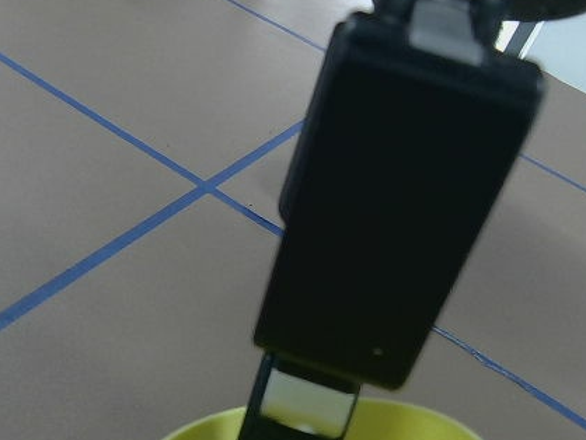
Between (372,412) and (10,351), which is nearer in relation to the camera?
(372,412)

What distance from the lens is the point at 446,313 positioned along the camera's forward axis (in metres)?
0.518

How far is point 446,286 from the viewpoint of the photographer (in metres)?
0.103

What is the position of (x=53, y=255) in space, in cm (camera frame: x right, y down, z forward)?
(-15.6, 2.3, 41.9)

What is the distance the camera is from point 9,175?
18.29 inches

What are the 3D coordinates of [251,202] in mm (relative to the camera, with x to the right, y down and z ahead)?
(-35, -15, 544)

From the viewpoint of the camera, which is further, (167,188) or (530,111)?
(167,188)

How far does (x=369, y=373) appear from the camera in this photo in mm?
114

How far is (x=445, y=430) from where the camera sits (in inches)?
6.67

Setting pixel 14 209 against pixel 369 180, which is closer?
pixel 369 180

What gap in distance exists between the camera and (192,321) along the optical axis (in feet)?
1.367

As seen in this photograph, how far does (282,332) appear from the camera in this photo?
0.112 m

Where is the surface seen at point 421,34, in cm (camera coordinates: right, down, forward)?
(1.8, -2.7, 9.5)

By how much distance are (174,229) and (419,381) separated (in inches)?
8.13

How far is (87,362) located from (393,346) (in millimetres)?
294

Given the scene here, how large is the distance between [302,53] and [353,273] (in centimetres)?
76.9

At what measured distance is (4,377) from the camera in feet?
1.112

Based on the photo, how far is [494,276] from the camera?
1.910 feet

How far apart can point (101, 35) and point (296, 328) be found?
0.648 meters

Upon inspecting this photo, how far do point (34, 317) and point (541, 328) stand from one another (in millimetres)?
397

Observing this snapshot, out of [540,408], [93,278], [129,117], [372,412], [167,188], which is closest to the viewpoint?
[372,412]

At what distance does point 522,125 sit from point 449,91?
0.036 feet

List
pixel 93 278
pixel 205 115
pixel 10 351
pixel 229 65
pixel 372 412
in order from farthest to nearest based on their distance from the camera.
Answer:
pixel 229 65
pixel 205 115
pixel 93 278
pixel 10 351
pixel 372 412
